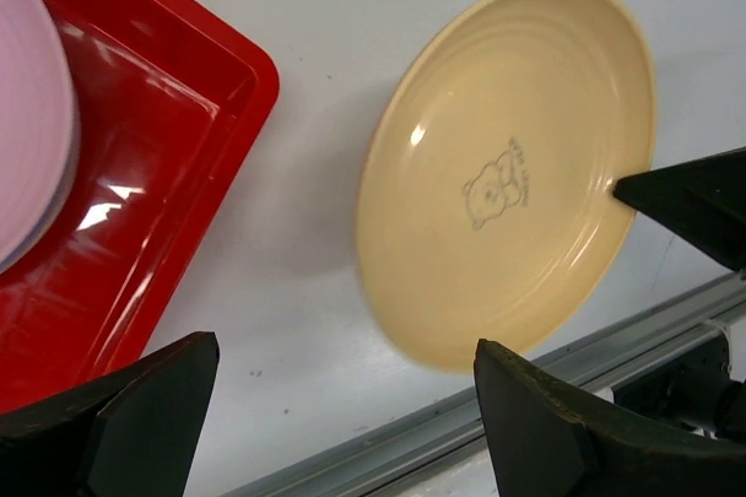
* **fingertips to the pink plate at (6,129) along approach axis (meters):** 0.11
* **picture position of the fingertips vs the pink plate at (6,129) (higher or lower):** lower
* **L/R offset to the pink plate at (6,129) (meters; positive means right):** -0.16
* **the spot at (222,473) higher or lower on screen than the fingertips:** lower
